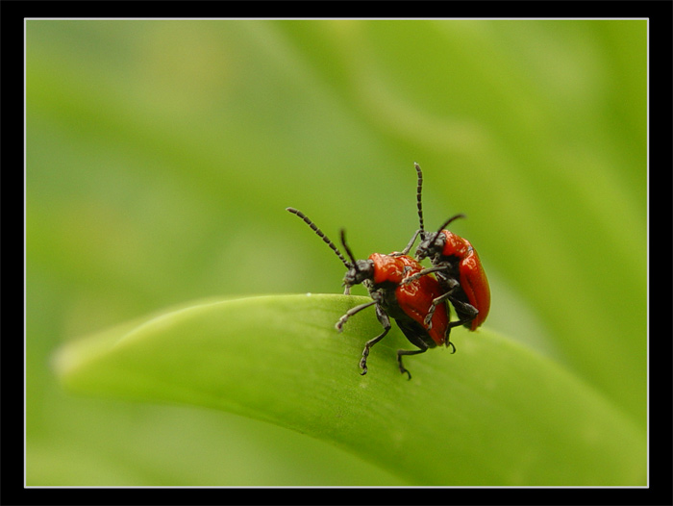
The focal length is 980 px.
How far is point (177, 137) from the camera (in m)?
0.07
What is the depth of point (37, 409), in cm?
7.0
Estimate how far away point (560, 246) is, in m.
0.06
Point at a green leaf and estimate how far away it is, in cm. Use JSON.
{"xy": [381, 405], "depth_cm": 4.5}
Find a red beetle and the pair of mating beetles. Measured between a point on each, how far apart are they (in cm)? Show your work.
Red beetle: pixel (394, 296), depth ≈ 5.4 cm
Pair of mating beetles: pixel (418, 285), depth ≈ 5.6 cm
Difference across the image ≈ 0.2 cm
Depth difference = 5.6 − 5.4 = 0.2 cm
Straight-line distance = √(difference across the image² + depth difference²) = √(0.2² + 0.2²) = 0.3 cm
